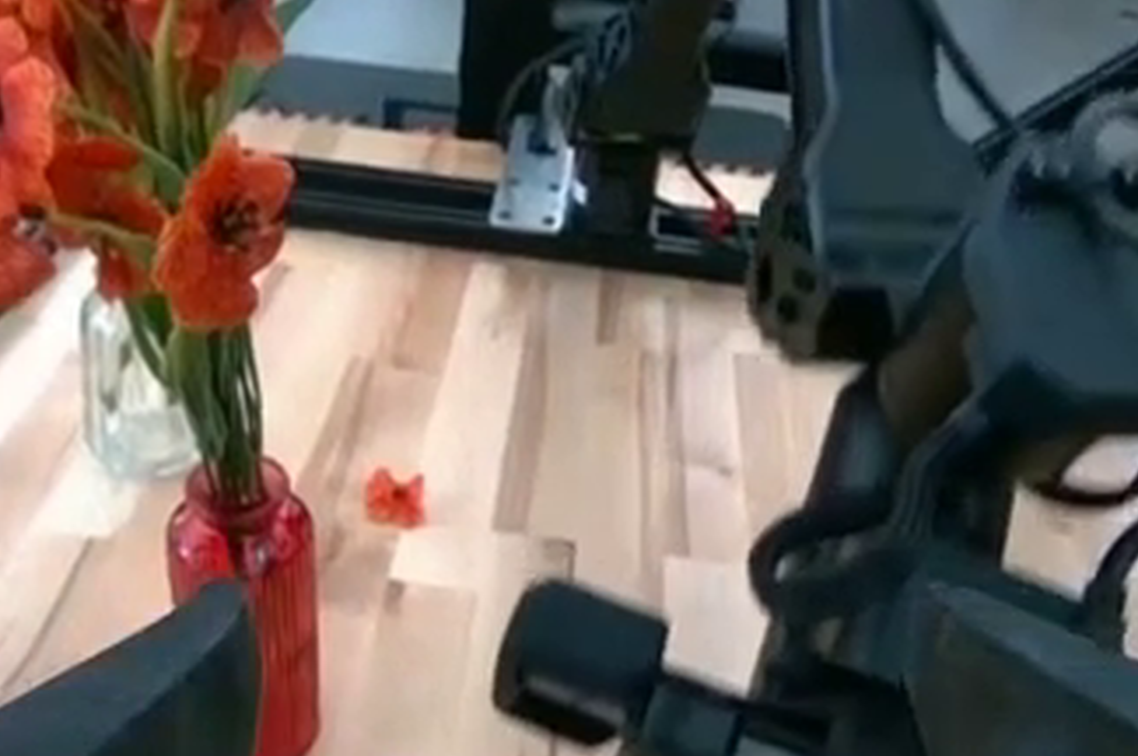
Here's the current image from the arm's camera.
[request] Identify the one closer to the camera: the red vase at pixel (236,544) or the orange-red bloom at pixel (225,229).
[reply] The orange-red bloom
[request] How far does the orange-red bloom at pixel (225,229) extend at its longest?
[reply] Roughly 3.4 cm
